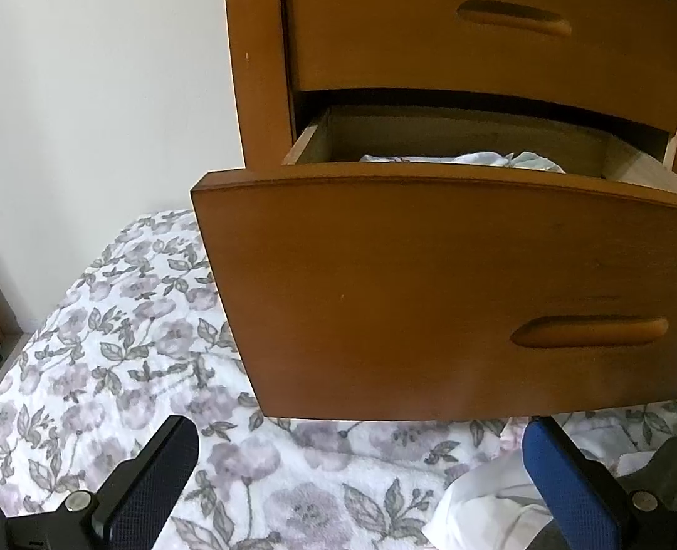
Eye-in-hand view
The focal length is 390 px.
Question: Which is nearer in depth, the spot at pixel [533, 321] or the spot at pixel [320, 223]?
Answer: The spot at pixel [320, 223].

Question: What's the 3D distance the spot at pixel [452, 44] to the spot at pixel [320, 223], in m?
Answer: 0.25 meters.

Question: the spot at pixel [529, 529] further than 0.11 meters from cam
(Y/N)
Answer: Y.

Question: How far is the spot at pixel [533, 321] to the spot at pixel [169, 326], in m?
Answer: 0.44 meters.

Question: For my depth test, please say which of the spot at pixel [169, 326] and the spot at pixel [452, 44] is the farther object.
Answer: The spot at pixel [169, 326].

